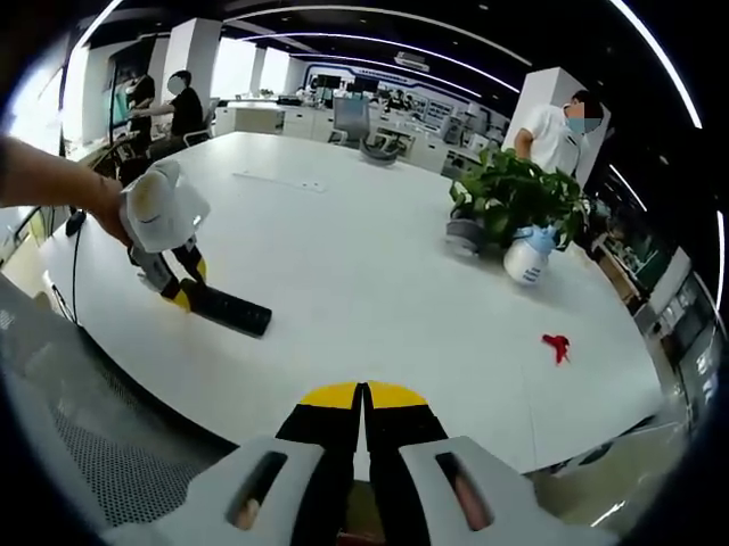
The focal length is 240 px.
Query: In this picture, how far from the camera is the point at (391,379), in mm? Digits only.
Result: 265
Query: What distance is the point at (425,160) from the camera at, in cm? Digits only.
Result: 259.8
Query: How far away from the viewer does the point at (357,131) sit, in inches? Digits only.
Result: 84.8
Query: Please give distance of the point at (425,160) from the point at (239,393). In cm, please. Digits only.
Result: 294.4
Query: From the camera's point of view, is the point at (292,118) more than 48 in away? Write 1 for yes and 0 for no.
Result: 1
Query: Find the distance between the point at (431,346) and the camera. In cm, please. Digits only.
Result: 31.5
